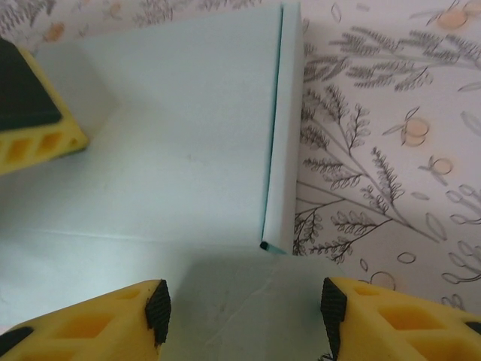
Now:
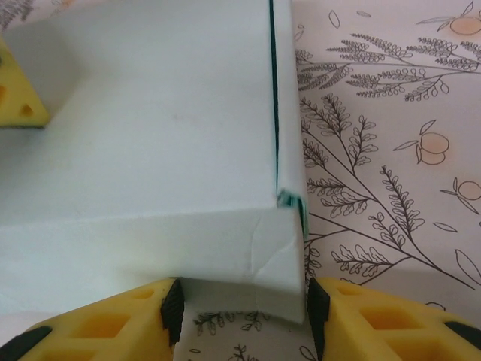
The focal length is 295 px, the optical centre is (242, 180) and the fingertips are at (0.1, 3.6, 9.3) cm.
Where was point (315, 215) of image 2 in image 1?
[318, 189]
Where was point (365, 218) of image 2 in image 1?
[358, 190]
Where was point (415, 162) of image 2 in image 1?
[400, 144]
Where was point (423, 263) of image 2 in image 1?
[401, 224]
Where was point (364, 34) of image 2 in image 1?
[362, 28]
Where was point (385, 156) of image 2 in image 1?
[376, 139]
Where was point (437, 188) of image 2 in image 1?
[416, 165]
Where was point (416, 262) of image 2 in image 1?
[396, 223]
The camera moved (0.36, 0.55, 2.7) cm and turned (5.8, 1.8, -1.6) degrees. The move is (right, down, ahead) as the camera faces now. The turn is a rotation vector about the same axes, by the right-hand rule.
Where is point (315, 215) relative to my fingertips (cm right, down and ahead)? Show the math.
Same point in image 1: (318, 189)
Lens distortion: small
With the camera's turn undone = (318, 189) rotated by (-5.8, -1.8, 1.6) degrees = (308, 221)
Parallax in x = 308 - 315 = -7 px, too small to triangulate
Depth by eye ≈ 10.7 cm
Right of the camera = (x - centre x) × depth / focal length = (315 - 242) × 10.7 / 295 = 2.6 cm
Down from the camera = (y - centre y) × depth / focal length = (215 - 180) × 10.7 / 295 = 1.3 cm
From the fingertips = (right, down, depth) - fingertips = (2.6, 1.3, 10.7) - (0.1, 3.6, 9.3) = (2.5, -2.3, 1.4) cm
Between the fingers? no
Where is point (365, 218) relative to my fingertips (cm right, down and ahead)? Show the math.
Same point in image 1: (358, 190)
Lens distortion: small
With the camera's turn undone = (358, 190) rotated by (-5.8, -1.8, 1.6) degrees = (348, 223)
Parallax in x = 348 - 365 = -17 px
Pixels from centre = 348 - 242 = 106 px
Depth = (focal length × move right - pixels from centre × move ahead) / parallax = (295 × 0.36 - 106 × 2.7) / (-17) = (106.2 - 286.2) / (-17) = -180 / (-17) = 10.6 cm
Right of the camera = (x - centre x) × depth / focal length = (365 - 242) × 10.6 / 295 = 4.4 cm
Down from the camera = (y - centre y) × depth / focal length = (218 - 180) × 10.6 / 295 = 1.4 cm
From the fingertips = (right, down, depth) - fingertips = (4.4, 1.4, 10.6) - (0.1, 3.6, 9.3) = (4.3, -2.2, 1.3) cm
Between the fingers? no
